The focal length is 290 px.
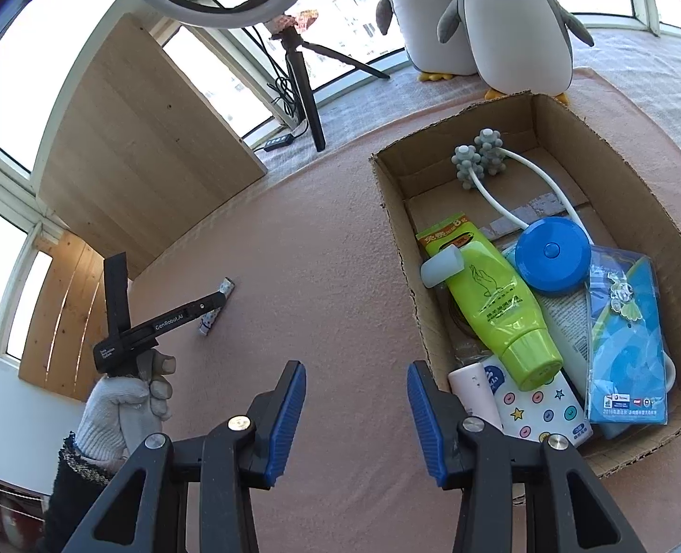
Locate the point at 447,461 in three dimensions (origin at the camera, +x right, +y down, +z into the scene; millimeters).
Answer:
(28, 49, 62)

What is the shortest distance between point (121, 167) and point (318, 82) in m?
0.417

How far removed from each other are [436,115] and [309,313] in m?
0.280

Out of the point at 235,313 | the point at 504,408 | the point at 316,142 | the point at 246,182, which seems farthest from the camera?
the point at 246,182

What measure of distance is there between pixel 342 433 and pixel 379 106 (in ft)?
1.400

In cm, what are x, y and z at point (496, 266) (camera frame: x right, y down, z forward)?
(9.7, -0.7, 16.4)

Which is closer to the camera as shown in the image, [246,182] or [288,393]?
[288,393]

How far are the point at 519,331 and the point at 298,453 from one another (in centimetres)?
20.1

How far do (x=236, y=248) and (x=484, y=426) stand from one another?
394 mm

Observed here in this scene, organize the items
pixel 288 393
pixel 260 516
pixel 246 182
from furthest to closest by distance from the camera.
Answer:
pixel 246 182
pixel 260 516
pixel 288 393

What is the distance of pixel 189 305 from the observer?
0.283 m

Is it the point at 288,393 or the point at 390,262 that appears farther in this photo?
the point at 390,262

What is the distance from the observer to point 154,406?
24.5 centimetres

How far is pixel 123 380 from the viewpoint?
0.220 meters

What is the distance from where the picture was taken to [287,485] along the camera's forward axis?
0.207 meters

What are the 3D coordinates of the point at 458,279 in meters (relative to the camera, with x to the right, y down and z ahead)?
(0.076, 0.001, 0.178)

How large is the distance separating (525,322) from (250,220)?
0.385m

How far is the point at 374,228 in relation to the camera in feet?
0.918

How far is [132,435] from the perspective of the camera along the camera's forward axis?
216 mm

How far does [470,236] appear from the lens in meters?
0.194

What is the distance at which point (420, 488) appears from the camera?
0.157 metres

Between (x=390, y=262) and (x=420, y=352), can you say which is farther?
(x=390, y=262)

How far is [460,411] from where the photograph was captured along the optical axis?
0.080 meters
